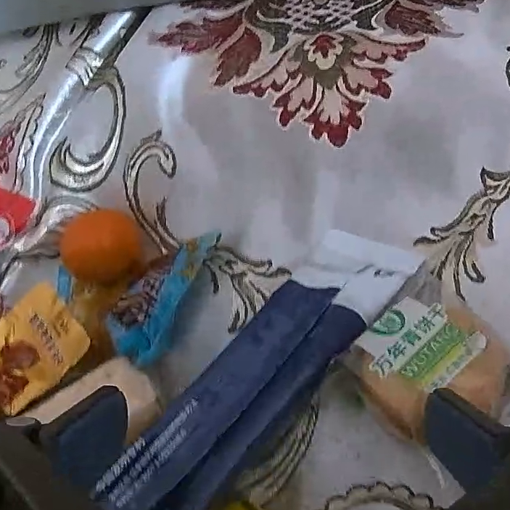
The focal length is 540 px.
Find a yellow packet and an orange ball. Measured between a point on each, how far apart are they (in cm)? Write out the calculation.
Yellow packet: pixel (25, 353), depth ≈ 22.3 cm
Orange ball: pixel (101, 239), depth ≈ 23.9 cm
Offset across the image ≈ 6.1 cm
Depth offset = 23.9 - 22.3 = 1.6 cm
Total distance = √(offset across the image² + depth offset²) = √(6.1² + 1.6²) = 6.3 cm
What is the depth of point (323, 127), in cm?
23.2
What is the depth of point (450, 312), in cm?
18.0
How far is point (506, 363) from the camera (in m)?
0.163
